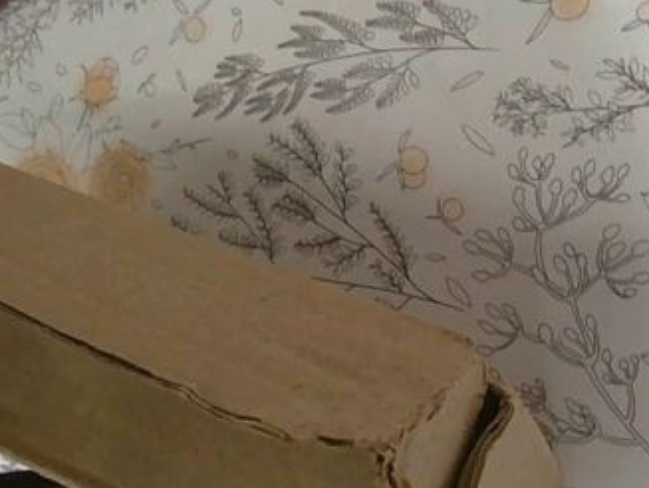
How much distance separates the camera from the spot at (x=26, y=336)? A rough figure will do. 11 cm
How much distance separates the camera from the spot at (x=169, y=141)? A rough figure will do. 29 cm
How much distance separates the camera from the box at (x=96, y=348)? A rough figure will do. 10 cm
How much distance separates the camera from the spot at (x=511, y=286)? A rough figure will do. 23 cm
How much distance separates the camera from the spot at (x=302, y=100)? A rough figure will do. 26 cm
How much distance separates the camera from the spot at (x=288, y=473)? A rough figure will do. 9 cm
